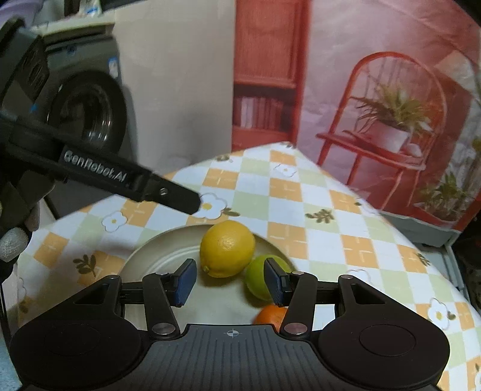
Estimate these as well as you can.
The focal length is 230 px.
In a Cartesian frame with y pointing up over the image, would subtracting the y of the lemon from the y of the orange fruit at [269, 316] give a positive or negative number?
negative
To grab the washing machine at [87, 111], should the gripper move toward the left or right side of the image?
left
